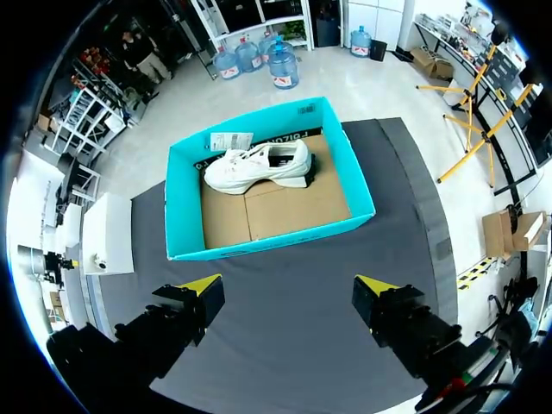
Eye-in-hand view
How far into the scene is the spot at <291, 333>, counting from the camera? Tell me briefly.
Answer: About 38.0 centimetres.
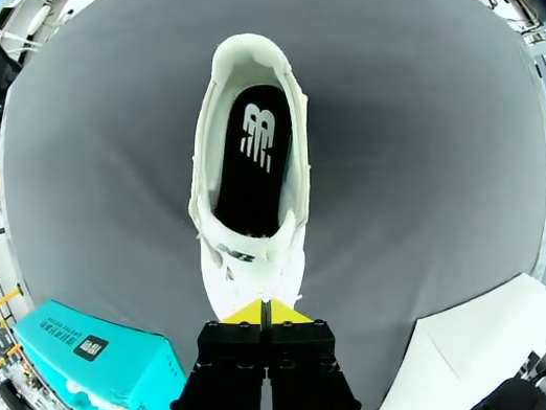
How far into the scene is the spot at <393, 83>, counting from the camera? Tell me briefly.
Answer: About 20.8 centimetres.
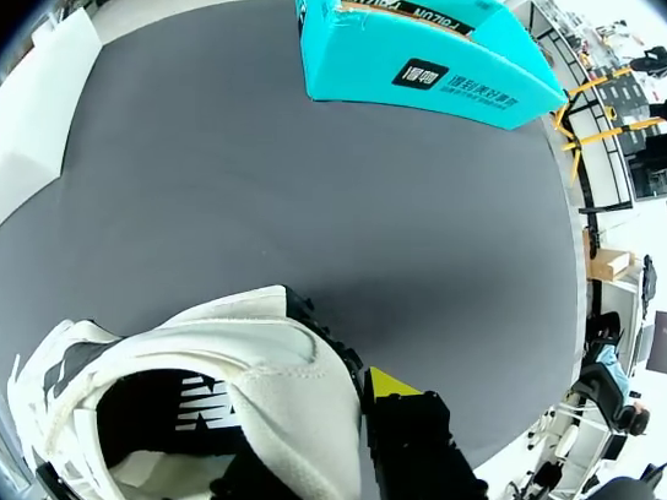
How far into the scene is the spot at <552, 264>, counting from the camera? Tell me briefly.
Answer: About 39.3 centimetres.
